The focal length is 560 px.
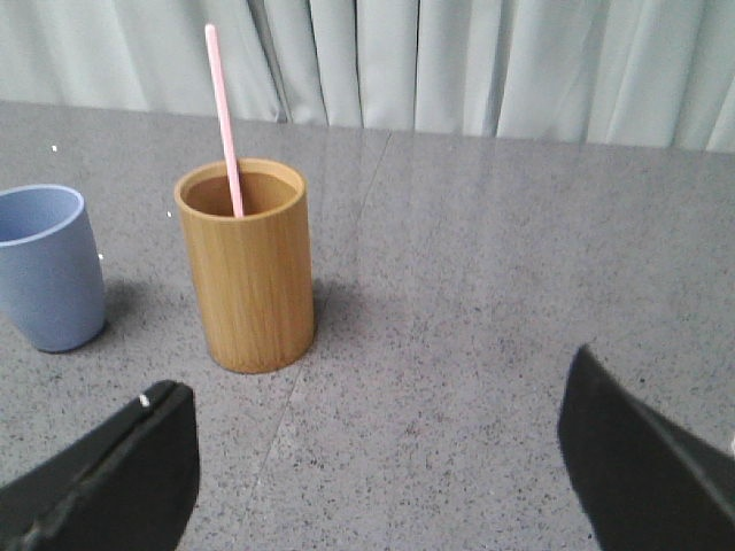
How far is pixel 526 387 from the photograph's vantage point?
0.392m

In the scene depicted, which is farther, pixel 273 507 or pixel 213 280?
pixel 213 280

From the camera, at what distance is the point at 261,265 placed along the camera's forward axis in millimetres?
346

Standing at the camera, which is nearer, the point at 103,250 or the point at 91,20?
the point at 103,250

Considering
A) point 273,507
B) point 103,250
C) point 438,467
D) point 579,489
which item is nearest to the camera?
point 579,489

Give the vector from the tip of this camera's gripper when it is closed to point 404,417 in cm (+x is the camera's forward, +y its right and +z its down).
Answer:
(25.5, 2.4, 7.0)

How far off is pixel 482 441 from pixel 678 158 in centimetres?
51.0

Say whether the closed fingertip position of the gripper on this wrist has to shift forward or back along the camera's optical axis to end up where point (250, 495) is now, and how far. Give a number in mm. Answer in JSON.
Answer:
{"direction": "forward", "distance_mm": 210}

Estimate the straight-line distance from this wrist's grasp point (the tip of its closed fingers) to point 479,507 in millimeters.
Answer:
238

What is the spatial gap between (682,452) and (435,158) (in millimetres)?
631

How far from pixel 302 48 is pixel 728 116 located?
52.5cm

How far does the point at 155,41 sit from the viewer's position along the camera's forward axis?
2.490 feet

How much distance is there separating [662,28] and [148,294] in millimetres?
613

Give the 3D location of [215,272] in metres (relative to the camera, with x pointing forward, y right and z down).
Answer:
(0.350, -0.092, 0.006)

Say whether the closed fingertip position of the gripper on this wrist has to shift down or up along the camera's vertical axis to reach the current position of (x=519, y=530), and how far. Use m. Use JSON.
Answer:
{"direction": "down", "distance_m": 0.114}

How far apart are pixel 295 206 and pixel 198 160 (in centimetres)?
38.6

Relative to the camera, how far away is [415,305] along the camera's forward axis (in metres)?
0.464

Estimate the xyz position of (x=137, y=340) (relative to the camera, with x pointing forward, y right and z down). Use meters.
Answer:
(0.430, -0.171, 0.059)

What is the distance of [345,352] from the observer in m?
0.419

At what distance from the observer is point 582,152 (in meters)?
0.706

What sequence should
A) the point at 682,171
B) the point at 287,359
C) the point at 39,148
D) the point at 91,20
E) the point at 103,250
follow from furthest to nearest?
the point at 91,20, the point at 39,148, the point at 682,171, the point at 103,250, the point at 287,359

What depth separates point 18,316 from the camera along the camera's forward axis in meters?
0.390

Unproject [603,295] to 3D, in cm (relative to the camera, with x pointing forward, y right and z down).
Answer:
(47.4, 20.0, 2.8)

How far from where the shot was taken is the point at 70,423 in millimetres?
368

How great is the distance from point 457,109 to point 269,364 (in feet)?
1.581

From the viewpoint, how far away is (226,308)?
1.205 feet

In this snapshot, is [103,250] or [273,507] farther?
[103,250]
